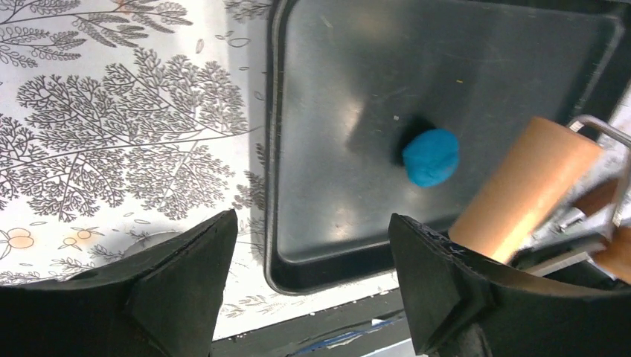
To put the rolling pin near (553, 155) at the image centre by sliding the object itself, should it move left or right?
Answer: left
Should someone who says the rolling pin appears right of the gripper in the wrist camera view be corrected?
Answer: no
